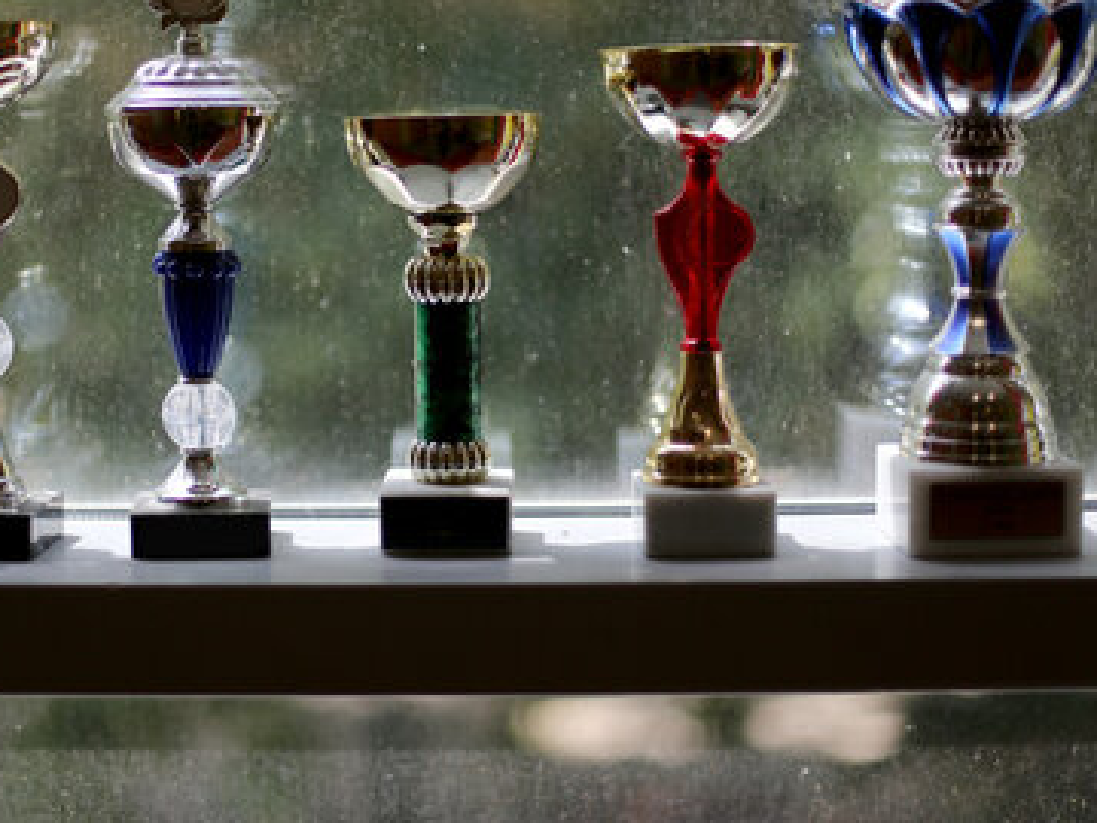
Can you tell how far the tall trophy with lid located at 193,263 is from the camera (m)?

1.41

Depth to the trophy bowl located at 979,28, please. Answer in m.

1.36

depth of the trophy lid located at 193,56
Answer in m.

1.42

